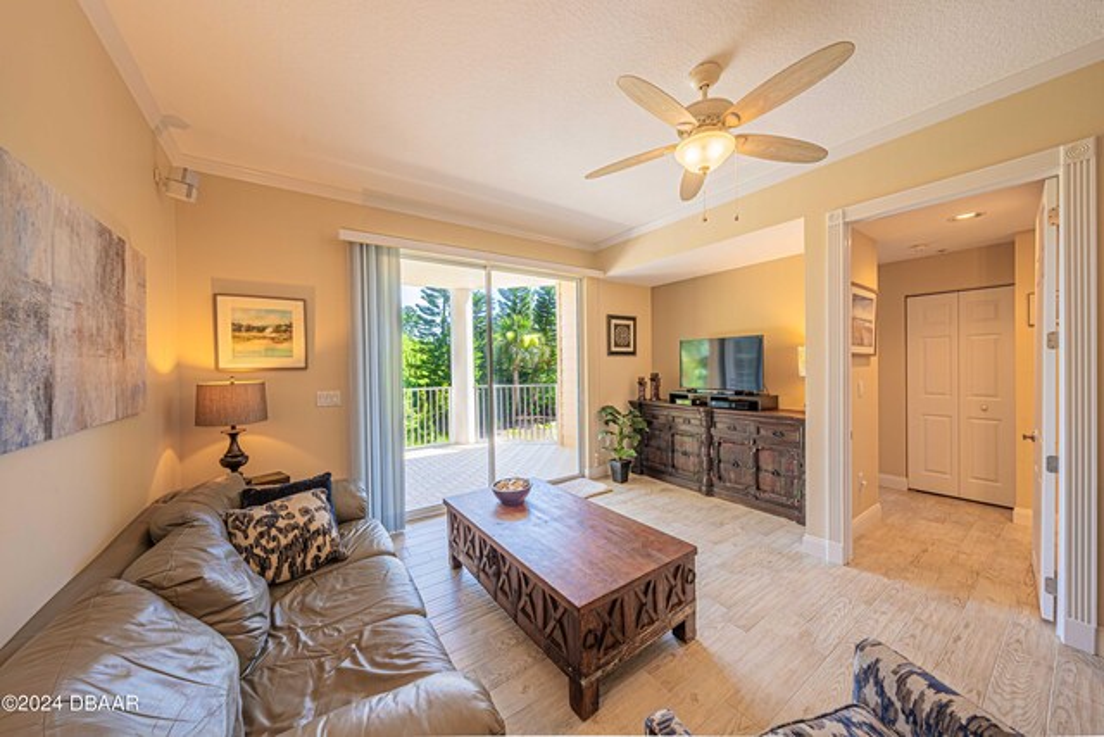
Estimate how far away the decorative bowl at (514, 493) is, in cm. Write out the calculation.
Endpoints: (490, 487), (531, 487)
Physical span: about 25.3 cm
Span in the image = 531 - 490 = 41 px
Focal length: about 400 px
Distance from the camera = focal length * physical span / span in the image = 400 * 25.3 / 41 = 246.8 cm
